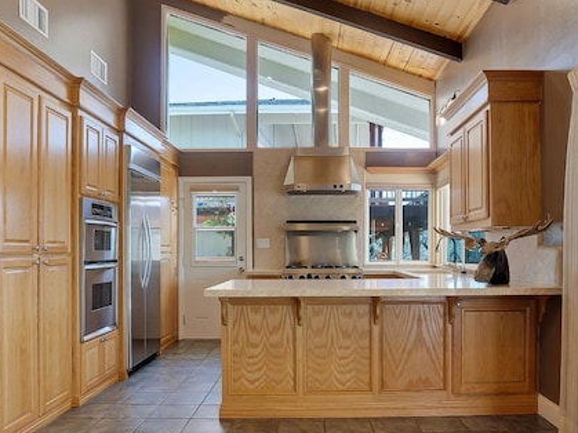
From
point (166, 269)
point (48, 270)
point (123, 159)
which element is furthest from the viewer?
point (166, 269)

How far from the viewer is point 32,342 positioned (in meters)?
2.89

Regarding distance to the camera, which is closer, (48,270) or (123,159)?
(48,270)

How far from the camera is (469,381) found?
2.95m

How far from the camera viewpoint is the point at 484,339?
2.96m

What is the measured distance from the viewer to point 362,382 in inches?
117

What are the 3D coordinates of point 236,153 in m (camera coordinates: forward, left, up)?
(5.95, 0.66, 0.80)

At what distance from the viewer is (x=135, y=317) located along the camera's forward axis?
168 inches

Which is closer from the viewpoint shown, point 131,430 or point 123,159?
point 131,430

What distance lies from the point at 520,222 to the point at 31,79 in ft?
10.8

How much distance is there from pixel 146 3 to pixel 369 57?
2.87m

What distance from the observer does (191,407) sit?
10.6 feet

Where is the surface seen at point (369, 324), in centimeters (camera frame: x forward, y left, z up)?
(300, -55, -74)

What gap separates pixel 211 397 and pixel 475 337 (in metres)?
2.02

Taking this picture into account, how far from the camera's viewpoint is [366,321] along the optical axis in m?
3.00

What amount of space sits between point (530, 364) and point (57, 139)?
362 centimetres

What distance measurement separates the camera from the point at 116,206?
13.4 feet

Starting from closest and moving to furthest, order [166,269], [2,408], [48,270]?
[2,408] → [48,270] → [166,269]

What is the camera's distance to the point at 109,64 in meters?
5.10

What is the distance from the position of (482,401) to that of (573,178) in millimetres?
1603

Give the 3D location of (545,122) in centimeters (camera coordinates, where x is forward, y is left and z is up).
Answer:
(296, -174, 64)

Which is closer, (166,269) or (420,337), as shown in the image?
(420,337)

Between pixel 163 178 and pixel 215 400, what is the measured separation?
290 cm
